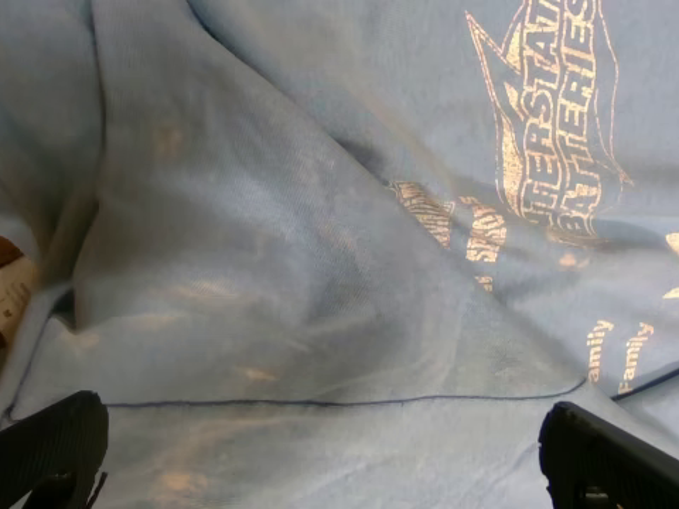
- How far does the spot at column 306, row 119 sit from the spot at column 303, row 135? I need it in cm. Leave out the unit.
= 0.6
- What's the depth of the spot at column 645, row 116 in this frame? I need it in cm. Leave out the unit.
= 18.7
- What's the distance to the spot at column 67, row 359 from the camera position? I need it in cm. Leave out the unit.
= 14.3
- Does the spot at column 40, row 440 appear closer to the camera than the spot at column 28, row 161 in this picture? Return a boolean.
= True
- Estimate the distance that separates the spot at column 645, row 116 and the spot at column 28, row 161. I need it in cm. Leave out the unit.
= 22.4
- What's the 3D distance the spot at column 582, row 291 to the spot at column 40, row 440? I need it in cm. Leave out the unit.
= 19.8
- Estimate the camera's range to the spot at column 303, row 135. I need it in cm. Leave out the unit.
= 14.7
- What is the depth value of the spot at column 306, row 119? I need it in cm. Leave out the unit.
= 14.9
